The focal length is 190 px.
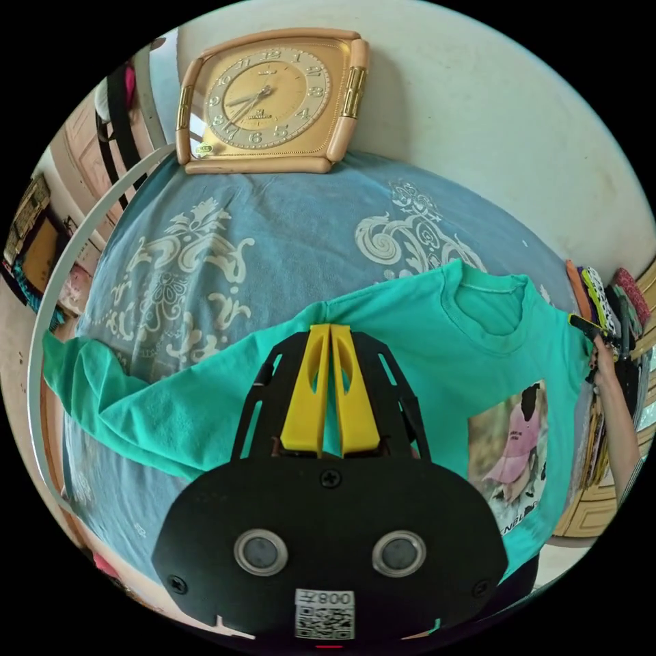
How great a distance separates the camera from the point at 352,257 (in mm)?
348

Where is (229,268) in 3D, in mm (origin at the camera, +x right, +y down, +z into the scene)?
(-186, -121, 315)

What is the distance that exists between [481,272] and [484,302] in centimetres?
8.8

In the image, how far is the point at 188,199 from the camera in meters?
0.366

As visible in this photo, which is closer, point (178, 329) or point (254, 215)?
point (178, 329)

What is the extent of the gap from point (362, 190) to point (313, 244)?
0.822ft

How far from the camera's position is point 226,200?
1.206 feet

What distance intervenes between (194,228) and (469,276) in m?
0.646

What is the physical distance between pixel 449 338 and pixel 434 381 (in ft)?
0.289

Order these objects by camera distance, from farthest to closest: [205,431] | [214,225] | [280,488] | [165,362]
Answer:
[214,225] → [165,362] → [205,431] → [280,488]

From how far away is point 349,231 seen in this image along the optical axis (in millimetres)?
370

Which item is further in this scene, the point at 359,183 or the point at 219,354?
the point at 359,183

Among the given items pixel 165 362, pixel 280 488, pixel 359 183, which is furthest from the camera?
pixel 359 183

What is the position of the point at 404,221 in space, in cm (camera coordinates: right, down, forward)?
(18.1, -27.6, 40.2)

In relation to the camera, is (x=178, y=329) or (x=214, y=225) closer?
(x=178, y=329)

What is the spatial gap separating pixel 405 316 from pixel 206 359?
1.074 ft

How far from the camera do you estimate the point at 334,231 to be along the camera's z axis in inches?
14.38

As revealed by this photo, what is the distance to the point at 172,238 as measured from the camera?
0.318 m

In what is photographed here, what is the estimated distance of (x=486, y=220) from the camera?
0.475 metres

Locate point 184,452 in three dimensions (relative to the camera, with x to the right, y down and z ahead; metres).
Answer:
(-0.186, 0.149, 0.172)

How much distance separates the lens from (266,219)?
1.174 feet

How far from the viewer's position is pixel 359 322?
297 mm

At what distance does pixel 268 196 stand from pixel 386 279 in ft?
1.142
